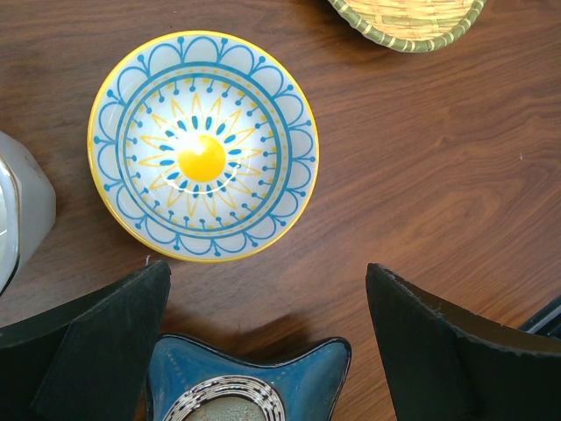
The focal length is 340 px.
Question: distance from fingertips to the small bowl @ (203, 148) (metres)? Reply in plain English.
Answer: 0.108 m.

